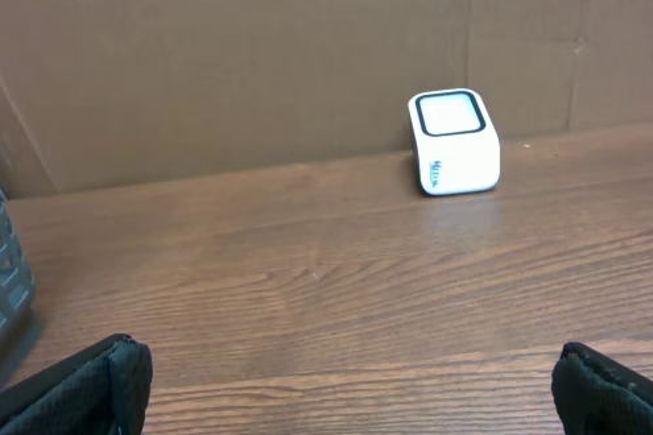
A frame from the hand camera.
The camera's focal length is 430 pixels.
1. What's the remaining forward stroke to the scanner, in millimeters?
386
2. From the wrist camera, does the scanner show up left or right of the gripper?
right
